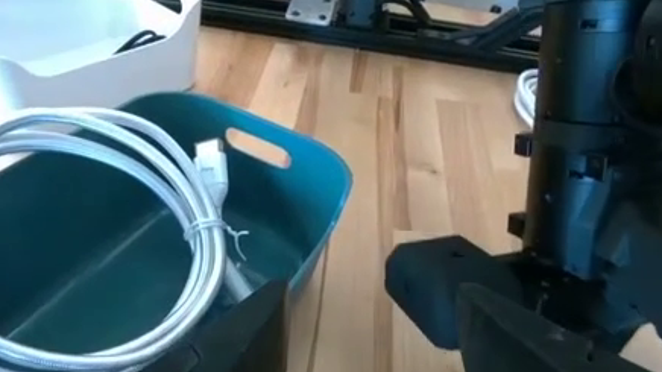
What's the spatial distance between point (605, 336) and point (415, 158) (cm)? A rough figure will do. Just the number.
25
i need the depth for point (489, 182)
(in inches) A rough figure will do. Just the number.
16
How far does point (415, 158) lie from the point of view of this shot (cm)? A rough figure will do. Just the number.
42
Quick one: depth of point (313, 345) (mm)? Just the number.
274
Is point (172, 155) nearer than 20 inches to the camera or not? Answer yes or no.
yes
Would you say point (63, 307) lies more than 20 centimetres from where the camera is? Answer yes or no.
yes
